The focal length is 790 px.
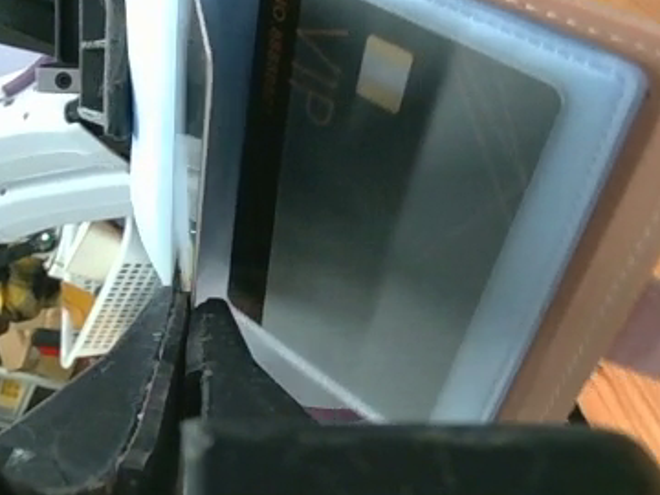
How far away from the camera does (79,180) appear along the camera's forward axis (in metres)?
0.495

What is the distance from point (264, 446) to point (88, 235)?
921 mm

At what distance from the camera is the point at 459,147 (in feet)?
0.419

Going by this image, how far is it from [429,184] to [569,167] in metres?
0.024

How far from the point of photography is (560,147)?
117 mm

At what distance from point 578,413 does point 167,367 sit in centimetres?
29.7

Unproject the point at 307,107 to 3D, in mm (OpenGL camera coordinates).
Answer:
(-4, 25, -142)

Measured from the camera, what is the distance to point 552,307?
132 mm

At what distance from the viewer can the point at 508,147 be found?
0.401 feet

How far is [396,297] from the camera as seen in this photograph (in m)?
0.151

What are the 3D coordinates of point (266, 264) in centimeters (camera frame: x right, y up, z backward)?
(-1.4, -0.4, -16.8)

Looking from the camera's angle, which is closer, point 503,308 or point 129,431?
point 129,431

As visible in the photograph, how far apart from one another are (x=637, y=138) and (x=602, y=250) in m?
0.019

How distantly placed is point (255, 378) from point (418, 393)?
0.064 metres

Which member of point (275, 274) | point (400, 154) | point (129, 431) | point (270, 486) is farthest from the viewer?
point (275, 274)

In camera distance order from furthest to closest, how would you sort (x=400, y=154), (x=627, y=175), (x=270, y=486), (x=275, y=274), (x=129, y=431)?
1. (x=275, y=274)
2. (x=400, y=154)
3. (x=627, y=175)
4. (x=129, y=431)
5. (x=270, y=486)

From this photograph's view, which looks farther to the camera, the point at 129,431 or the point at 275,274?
the point at 275,274

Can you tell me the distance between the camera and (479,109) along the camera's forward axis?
12.3 centimetres

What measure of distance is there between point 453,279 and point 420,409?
0.106 feet

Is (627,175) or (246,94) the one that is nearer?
(627,175)

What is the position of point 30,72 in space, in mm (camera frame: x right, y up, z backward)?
(-173, 101, -432)

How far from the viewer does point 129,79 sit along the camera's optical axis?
7.70 inches

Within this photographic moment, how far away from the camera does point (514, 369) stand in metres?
0.141
